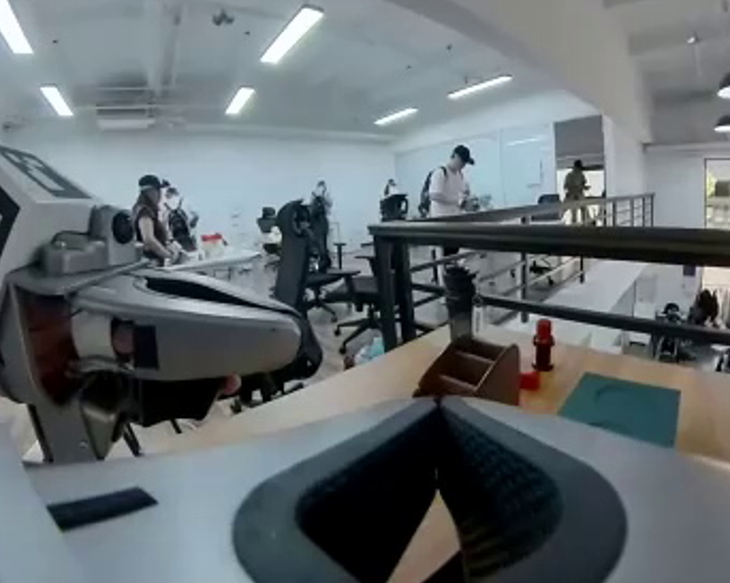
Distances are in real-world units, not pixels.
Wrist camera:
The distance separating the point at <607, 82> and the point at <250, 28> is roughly 4.62 m.
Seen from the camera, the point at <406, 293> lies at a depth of 1.35 m.
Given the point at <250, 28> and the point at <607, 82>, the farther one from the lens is the point at <250, 28>.
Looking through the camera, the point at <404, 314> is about 1.38 m away.
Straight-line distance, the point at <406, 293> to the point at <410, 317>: 0.11 m.
